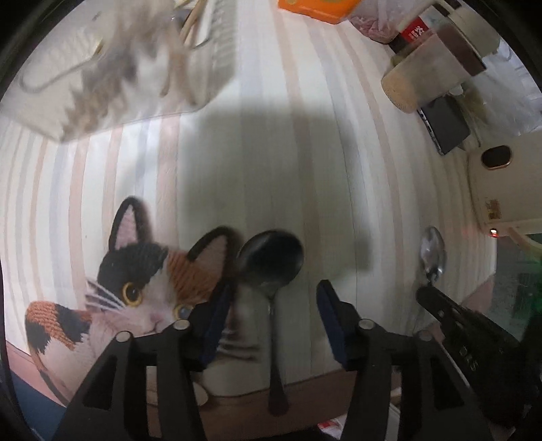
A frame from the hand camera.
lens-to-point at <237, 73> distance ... 14 centimetres.
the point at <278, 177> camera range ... 14 centimetres.
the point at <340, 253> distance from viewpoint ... 15 centimetres.
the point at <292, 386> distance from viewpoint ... 14 centimetres.
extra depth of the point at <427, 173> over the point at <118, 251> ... 7 centimetres.
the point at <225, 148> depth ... 13 centimetres.
